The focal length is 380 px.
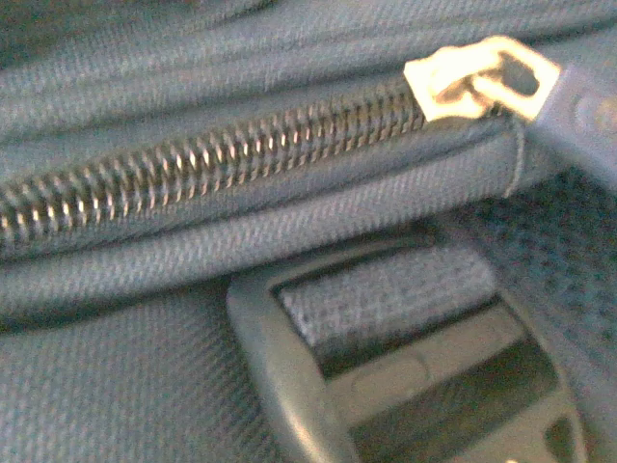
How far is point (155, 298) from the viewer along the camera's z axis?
0.286ft

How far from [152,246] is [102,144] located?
0.028 metres

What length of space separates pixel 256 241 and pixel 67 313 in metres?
0.043

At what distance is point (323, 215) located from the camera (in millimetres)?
89

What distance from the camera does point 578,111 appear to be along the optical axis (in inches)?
3.35

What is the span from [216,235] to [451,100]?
0.214 feet

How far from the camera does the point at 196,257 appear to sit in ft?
0.275

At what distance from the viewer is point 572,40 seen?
0.105 metres

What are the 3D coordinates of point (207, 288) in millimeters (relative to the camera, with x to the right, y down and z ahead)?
(-24, 15, 92)

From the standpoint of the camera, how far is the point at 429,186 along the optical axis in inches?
3.64

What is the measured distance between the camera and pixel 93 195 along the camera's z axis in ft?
0.256

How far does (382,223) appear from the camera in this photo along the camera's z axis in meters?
0.092

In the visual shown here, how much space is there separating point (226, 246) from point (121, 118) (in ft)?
0.135

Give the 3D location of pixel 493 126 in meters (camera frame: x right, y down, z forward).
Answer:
(0.046, -0.025, 0.094)

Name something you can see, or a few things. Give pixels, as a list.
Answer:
- strap buckle (386, 358)
- zipper (213, 159)
